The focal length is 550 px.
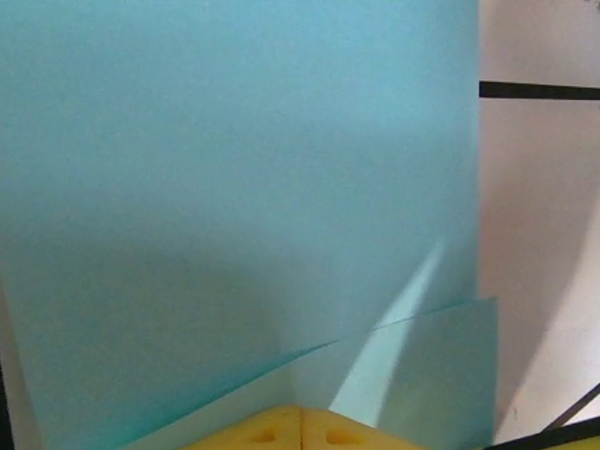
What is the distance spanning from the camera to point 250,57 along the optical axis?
0.286ft

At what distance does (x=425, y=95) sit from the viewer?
4.60 inches

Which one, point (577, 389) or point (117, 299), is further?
point (577, 389)

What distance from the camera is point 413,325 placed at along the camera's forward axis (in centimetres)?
11.5

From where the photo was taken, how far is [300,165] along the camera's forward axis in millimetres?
94

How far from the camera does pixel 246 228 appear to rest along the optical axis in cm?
8.7

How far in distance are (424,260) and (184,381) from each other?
0.060m

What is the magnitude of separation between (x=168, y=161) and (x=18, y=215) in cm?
2.1

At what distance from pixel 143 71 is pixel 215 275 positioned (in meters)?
0.031

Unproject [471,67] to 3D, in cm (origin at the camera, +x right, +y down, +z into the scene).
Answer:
(4.0, -3.6, 12.8)

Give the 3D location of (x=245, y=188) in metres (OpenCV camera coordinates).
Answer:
(-0.009, -0.006, 0.087)

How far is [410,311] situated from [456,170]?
0.113 ft

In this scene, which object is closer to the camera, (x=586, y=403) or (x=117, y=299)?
(x=117, y=299)

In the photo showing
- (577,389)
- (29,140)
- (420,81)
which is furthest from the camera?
(577,389)

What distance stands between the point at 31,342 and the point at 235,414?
1.33 inches

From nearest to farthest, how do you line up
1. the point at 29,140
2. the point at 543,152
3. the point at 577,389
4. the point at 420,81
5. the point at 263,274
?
the point at 29,140 < the point at 263,274 < the point at 420,81 < the point at 543,152 < the point at 577,389

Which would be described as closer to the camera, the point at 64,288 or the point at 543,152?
the point at 64,288

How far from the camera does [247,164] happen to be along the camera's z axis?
8.7 centimetres

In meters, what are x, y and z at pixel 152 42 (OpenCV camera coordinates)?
(-0.020, -0.025, 0.076)

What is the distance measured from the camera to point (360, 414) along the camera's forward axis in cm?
10.6

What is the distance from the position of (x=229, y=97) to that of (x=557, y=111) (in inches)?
4.52

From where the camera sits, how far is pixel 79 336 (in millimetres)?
70

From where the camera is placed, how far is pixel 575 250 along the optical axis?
0.173 meters
